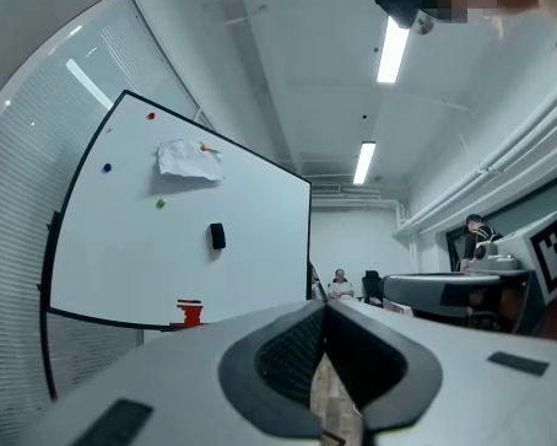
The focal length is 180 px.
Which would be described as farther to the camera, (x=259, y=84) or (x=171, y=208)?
(x=259, y=84)

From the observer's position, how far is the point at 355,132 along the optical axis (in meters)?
2.951

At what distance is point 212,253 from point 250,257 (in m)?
0.179

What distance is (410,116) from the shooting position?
7.283ft

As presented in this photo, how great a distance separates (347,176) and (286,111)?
219.3cm

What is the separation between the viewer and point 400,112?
2.231 meters

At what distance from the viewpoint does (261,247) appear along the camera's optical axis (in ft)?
3.073

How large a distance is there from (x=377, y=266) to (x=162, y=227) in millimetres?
4001

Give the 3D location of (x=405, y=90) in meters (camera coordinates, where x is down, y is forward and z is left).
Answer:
(-1.897, 1.836, -1.699)

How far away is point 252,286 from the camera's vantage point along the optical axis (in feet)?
2.815

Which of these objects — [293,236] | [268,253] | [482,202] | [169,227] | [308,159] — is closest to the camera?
[169,227]

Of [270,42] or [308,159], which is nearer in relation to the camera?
[270,42]

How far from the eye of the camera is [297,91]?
247.6 centimetres

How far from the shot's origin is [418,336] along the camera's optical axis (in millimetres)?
53

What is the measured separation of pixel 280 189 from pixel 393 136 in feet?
9.670

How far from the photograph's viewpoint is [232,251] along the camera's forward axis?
846 millimetres

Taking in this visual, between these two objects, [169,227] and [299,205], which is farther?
[299,205]

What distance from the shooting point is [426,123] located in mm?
2225

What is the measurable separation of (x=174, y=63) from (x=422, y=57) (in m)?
2.687

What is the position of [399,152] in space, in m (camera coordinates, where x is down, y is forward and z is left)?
(-1.422, 3.045, -2.382)

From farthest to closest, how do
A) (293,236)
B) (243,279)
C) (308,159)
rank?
(308,159) → (293,236) → (243,279)

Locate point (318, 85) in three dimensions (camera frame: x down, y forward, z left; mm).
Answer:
(-2038, 2293, -501)

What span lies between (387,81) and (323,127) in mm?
1658
